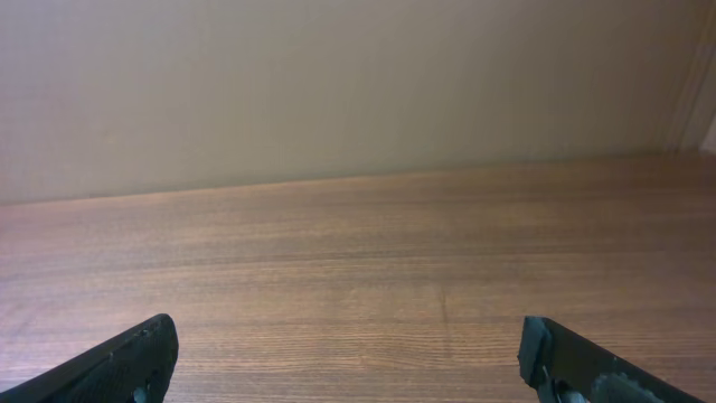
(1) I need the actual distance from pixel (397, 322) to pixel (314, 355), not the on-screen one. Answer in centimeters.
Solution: 8.0
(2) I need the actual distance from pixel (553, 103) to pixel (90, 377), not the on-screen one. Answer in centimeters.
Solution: 66.4
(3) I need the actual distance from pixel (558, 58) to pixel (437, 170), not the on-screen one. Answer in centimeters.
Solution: 24.7
